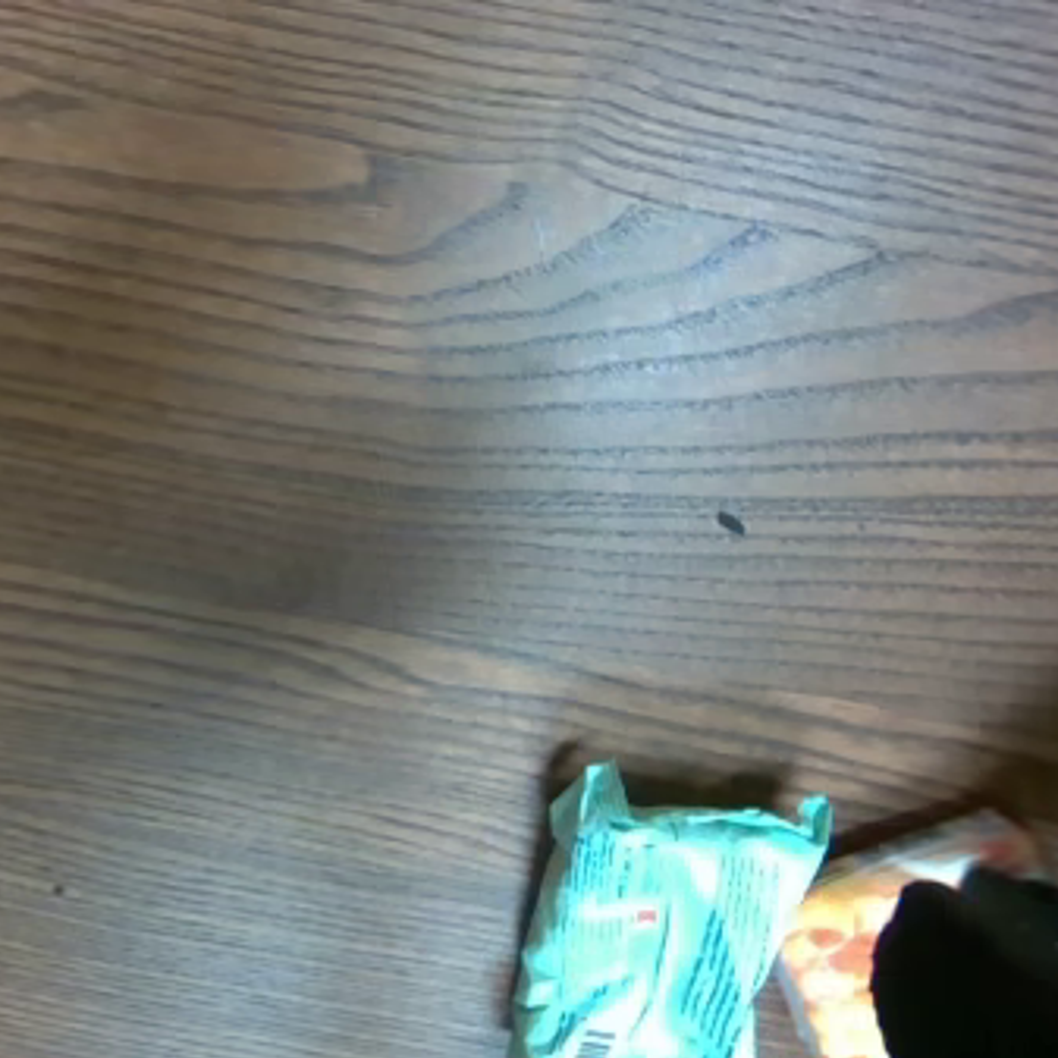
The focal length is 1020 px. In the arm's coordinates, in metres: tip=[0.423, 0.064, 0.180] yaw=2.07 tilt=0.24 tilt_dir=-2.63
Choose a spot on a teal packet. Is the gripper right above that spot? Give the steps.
Teal packet: at (673, 890)
Where the gripper would land: (379, 548)
Gap right in the image ≈ 0.080 m
Gap up in the image ≈ -0.086 m
Image right, in the arm's axes = (cos(yaw), sin(yaw)) = (cos(2.07), sin(2.07)) = (-0.479, 0.878)
Image up, in the arm's axes = (-sin(yaw), cos(yaw)) = (-0.878, -0.479)
Move = gap right · image right + gap up · image up = 0.080 · (-0.479, 0.878) + (-0.086) · (-0.878, -0.479) = (0.037, 0.111) m
Goal = tip + move = (0.423, 0.064) + (0.037, 0.111) = (0.460, 0.175) m
Distance to move = √(0.037² + 0.111²) = 0.117 m
Lined up (within 0.02 m)? 0.117 ≥ 0.02, so no
